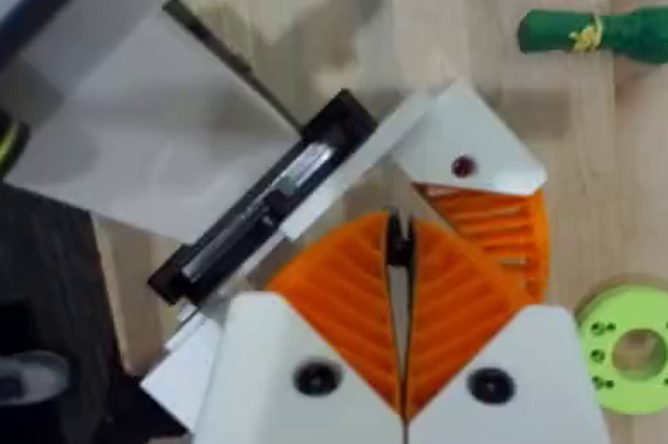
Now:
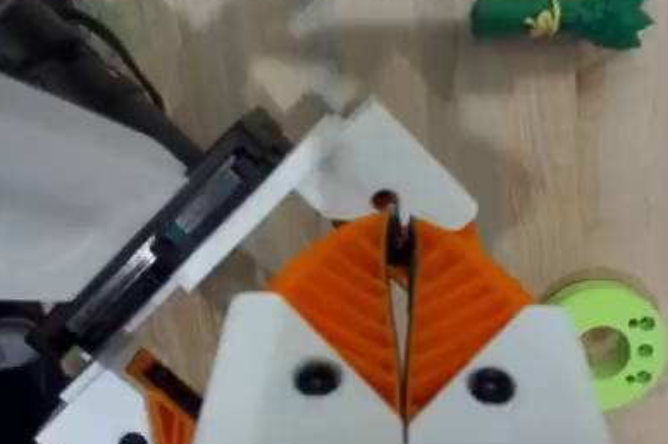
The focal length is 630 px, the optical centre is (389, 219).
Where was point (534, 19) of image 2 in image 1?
[578, 34]
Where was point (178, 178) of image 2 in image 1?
[293, 136]
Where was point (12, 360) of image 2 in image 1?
[35, 391]
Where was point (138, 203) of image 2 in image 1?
[262, 148]
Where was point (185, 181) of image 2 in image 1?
[298, 140]
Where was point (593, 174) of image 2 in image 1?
[631, 181]
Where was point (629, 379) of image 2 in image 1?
[667, 382]
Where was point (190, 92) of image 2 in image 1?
hidden
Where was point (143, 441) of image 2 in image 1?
hidden
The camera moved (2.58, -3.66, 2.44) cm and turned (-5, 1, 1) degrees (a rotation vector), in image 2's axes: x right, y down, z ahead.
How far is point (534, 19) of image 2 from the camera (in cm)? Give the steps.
In image 1: (578, 34)
Lens distortion: small
With the camera's turn undone = (578, 34) rotated by (5, -1, -1) degrees = (568, -30)
Parallax in y = -30 - 19 = -49 px
Pixels from centre = -30 - 219 = -249 px
Depth = (focal length * move down - pixels from centre * move ahead) / parallax = (630 * (-3.66) - (-249) * 2.44) / (-49) = (-2305.8 - (-607.56)) / (-49) = -1698.24 / (-49) = 34.7 cm
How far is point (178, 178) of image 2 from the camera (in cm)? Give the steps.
In image 1: (293, 136)
Lens distortion: small
With the camera's turn undone = (293, 136) rotated by (5, -1, -1) degrees = (278, 81)
Parallax in x = 278 - 178 = 100 px
Pixels from centre = 278 - 389 = -111 px
Depth = (focal length * move right - pixels from centre * move ahead) / parallax = (630 * 2.58 - (-111) * 2.44) / 100 = (1625.4 - (-270.84)) / 100 = 1896.24 / 100 = 19.0 cm
